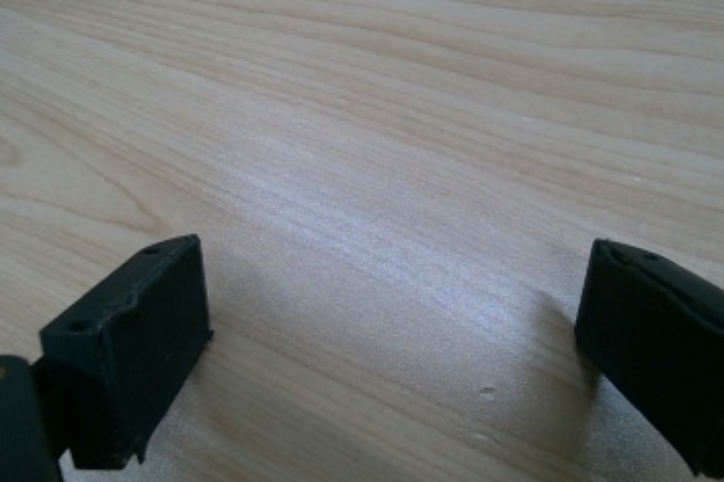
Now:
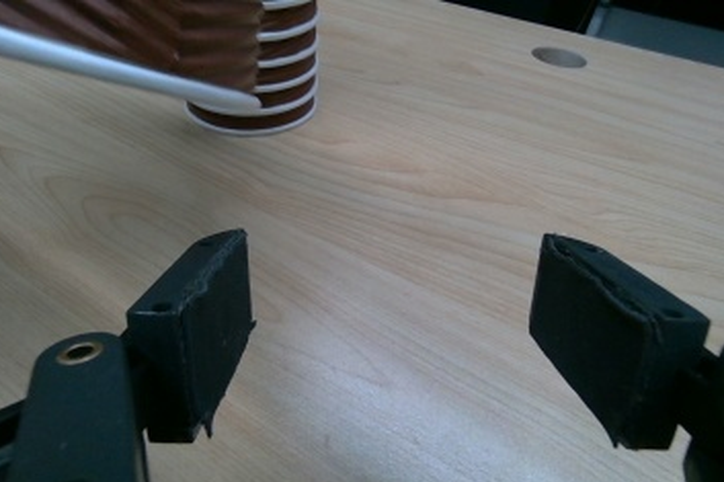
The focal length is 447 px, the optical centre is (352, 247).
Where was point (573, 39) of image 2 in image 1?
out of view
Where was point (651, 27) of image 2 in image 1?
out of view
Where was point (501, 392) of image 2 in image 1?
[325, 220]
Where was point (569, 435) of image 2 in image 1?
[413, 266]
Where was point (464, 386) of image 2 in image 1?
[272, 219]
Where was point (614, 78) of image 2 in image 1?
out of view
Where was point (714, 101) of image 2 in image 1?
out of view
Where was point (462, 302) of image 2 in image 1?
[288, 102]
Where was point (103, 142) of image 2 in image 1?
out of view
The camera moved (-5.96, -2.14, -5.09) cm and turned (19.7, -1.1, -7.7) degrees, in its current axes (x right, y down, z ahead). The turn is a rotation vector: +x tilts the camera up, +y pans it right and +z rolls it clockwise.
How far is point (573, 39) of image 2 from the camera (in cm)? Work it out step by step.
In image 1: out of view, so can't triangulate
Depth ~ 44.3 cm
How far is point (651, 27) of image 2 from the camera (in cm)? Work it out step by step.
In image 1: out of view, so can't triangulate
Depth ~ 145.6 cm
